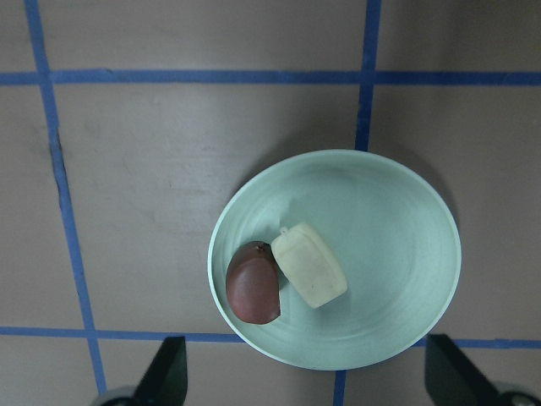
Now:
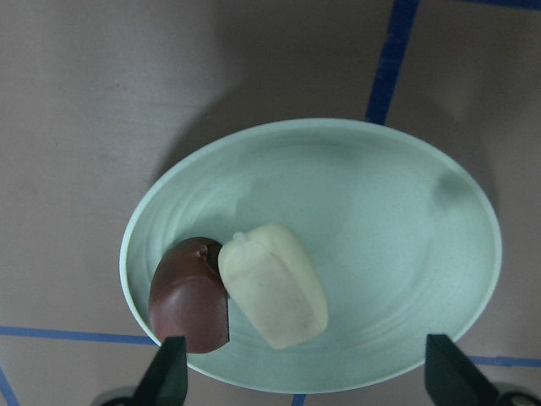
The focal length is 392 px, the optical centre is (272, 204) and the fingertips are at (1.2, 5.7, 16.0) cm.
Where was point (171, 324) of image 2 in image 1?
[241, 294]
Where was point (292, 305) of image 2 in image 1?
[321, 271]
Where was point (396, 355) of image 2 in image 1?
[407, 331]
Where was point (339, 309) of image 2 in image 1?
[359, 296]
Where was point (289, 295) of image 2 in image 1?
[318, 264]
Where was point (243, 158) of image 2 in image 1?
[282, 184]
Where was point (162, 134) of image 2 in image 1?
[234, 174]
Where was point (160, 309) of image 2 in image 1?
[234, 284]
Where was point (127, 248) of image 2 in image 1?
[213, 245]
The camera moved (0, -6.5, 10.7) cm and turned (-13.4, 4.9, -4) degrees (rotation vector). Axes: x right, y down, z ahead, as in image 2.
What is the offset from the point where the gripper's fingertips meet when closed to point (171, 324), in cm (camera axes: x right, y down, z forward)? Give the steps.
In image 1: (241, 294)
Lens distortion: small
Without the rotation = (241, 294) rotated by (13.4, -4.9, 4) degrees = (205, 198)
Disparity in y = 198 - 324 = -126 px
Pixels from centre = 198 - 204 = -6 px
Depth = (focal length × move down - pixels from centre × move ahead) / disparity = (392 × (-6.5) - (-6) × 10.7) / (-126) = (-2548 - (-64.2)) / (-126) = -2483.8 / (-126) = 19.7 cm
Right of the camera = (x - centre x) × depth / focal length = (171 - 272) × 19.7 / 392 = -5.1 cm
Down from the camera = (y - centre y) × depth / focal length = (324 - 204) × 19.7 / 392 = 6.0 cm
From the fingertips = (right, down, depth) - fingertips = (-5.1, 6.0, 19.7) - (1.2, 5.7, 16.0) = (-6.3, 0.3, 3.7) cm
Between the fingers? no
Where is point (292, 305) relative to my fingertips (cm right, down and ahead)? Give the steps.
In image 1: (321, 271)
Lens distortion: small
Without the rotation = (321, 271) rotated by (13.4, -4.9, 4) degrees = (285, 181)
Disparity in y = 181 - 305 = -124 px
Pixels from centre = 181 - 204 = -23 px
Depth = (focal length × move down - pixels from centre × move ahead) / disparity = (392 × (-6.5) - (-23) × 10.7) / (-124) = (-2548 - (-246.1)) / (-124) = -2301.9 / (-124) = 18.6 cm
Right of the camera = (x - centre x) × depth / focal length = (292 - 272) × 18.6 / 392 = 0.9 cm
Down from the camera = (y - centre y) × depth / focal length = (305 - 204) × 18.6 / 392 = 4.8 cm
From the fingertips = (right, down, depth) - fingertips = (0.9, 4.8, 18.6) - (1.2, 5.7, 16.0) = (-0.3, -0.9, 2.6) cm
Between the fingers? no
